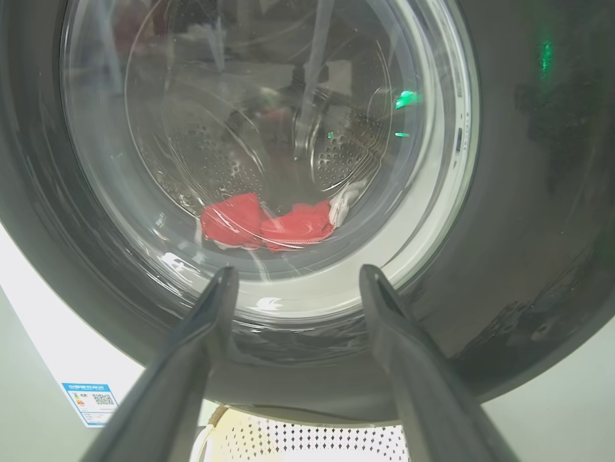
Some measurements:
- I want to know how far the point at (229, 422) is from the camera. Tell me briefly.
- Somewhere near 41 centimetres.
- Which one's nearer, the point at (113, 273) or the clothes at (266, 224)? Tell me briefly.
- The nearer one is the point at (113, 273).
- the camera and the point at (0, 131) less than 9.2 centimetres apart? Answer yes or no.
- No.
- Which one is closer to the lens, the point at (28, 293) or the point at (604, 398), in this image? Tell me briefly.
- The point at (28, 293) is in front.
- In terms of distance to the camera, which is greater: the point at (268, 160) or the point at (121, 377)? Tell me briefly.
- I'd go with the point at (121, 377).
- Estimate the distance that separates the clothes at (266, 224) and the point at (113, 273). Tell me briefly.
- That's roughly 17 centimetres.
